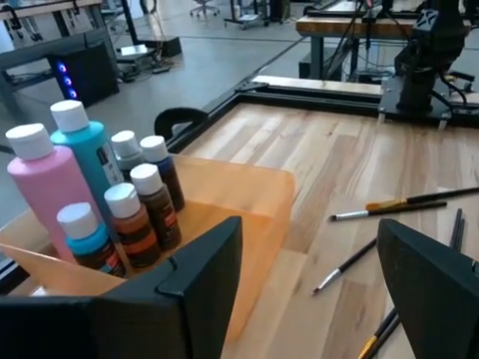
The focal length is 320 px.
How far should the hand move laterally to line up with the orange tray at pixel x=259, y=203? Give it in cm. Just the number. Positive means right.
-4.0
Project the fingertip-to-orange tray at pixel x=259, y=203 vector onto the approach axis: how long is it? Give it in cm. Just the number.
27.9
